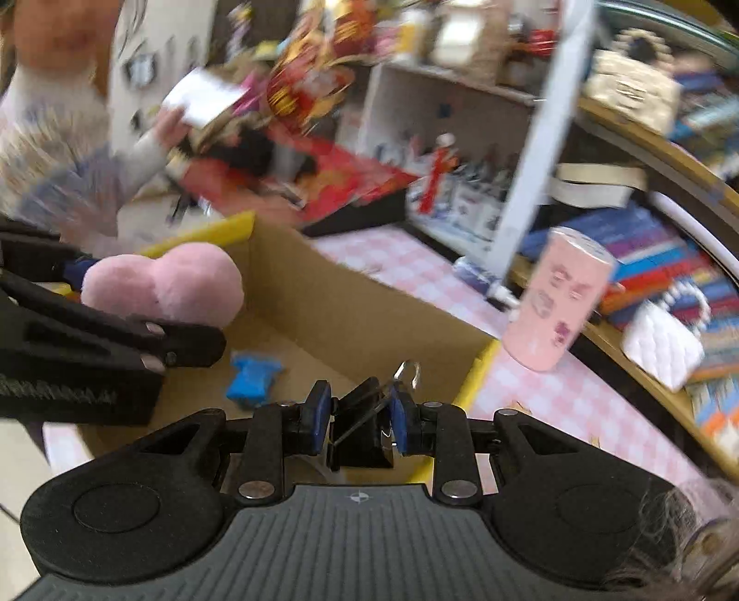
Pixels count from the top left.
<question>From the camera, how far is the spot at pixel (475,241)?</question>
<answer>64.6 centimetres</answer>
<question>Which is at a greater distance from the camera, the spot at pixel (217,144) or the spot at pixel (462,442)?</question>
<answer>The spot at pixel (217,144)</answer>
<question>Tell me the distance from the camera to the spot at pixel (135,114).</question>
<answer>167.9 centimetres</answer>
<question>Report the point-to-point distance between the spot at pixel (404,443) and the spot at pixel (135,114).</question>
<answer>255.0 centimetres</answer>
